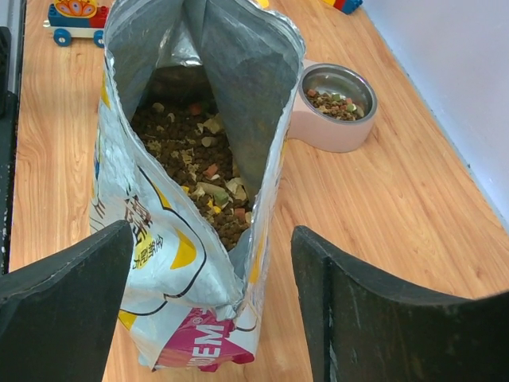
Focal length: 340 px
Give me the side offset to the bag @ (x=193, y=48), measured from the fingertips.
The side offset from the fingertips to the bag @ (x=193, y=48) works out to 2.1cm left.

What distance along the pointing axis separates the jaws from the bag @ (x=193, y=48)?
Only counting the approach direction, the bag @ (x=193, y=48) is forward of the fingertip plane by 19.9cm.

